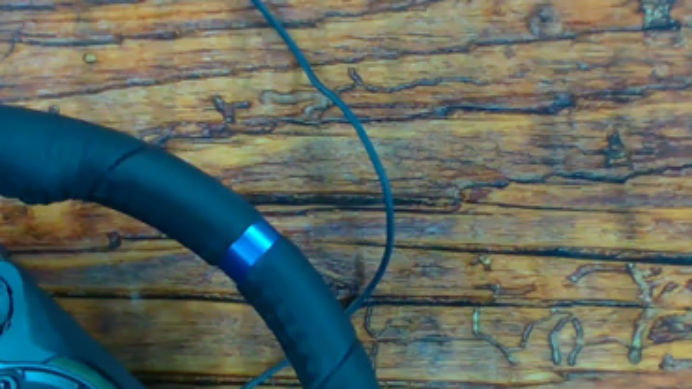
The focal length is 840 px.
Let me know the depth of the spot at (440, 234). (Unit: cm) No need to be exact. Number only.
44
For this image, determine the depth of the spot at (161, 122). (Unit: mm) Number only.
448
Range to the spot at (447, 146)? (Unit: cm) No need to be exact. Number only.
44
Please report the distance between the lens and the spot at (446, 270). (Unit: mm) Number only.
438
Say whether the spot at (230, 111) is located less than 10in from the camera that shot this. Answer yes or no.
No
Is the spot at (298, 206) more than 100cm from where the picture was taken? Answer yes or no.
No
